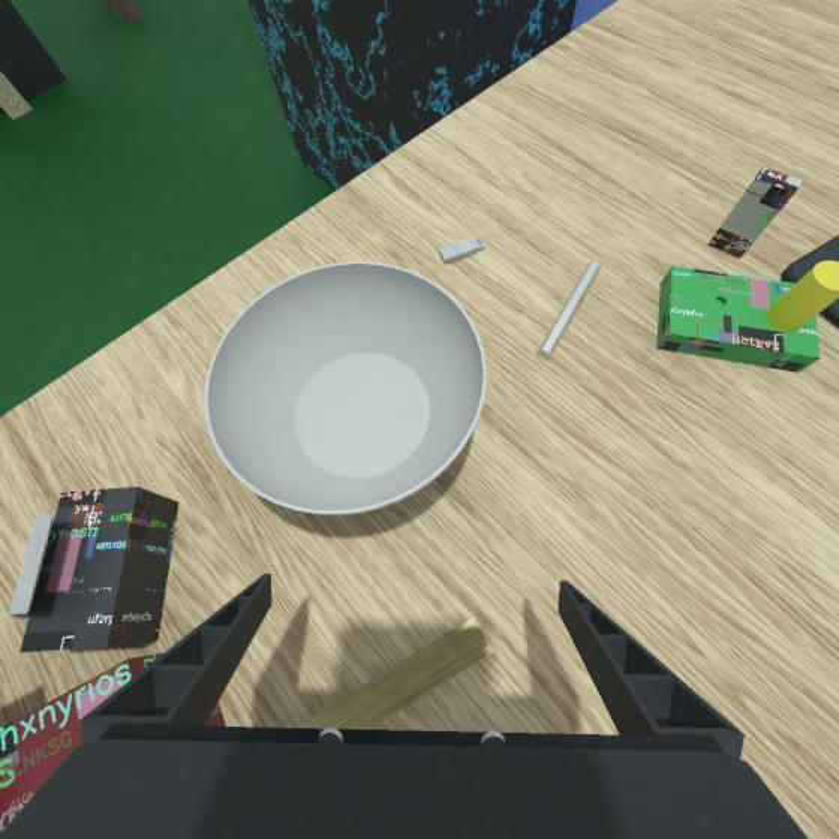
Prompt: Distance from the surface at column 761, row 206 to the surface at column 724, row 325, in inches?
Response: 3.2

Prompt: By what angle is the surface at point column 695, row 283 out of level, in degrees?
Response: 0

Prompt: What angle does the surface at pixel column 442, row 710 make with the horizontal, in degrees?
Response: 0

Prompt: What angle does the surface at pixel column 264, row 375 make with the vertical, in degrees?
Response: 35

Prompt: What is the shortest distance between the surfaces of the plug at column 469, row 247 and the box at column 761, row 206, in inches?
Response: 6.2

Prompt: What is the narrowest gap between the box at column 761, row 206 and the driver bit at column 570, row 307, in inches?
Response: 3.2

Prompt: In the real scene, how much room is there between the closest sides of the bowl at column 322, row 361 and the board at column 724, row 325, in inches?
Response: 4.9

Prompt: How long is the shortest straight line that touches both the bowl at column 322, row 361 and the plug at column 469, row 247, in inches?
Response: 2.7

